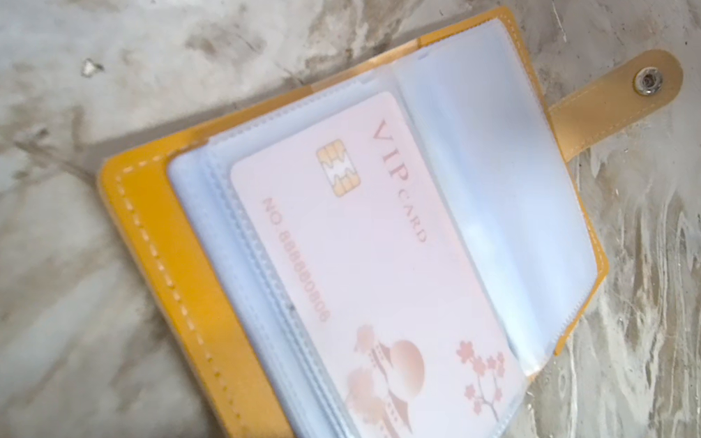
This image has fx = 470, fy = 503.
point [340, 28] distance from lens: 13.6 centimeters.
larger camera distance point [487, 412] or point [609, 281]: Point [609, 281].
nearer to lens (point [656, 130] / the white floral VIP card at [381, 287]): The white floral VIP card at [381, 287].
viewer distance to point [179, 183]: 8.7 centimeters.
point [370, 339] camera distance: 10.5 centimeters.
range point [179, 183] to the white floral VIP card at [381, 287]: 5.0 centimeters.
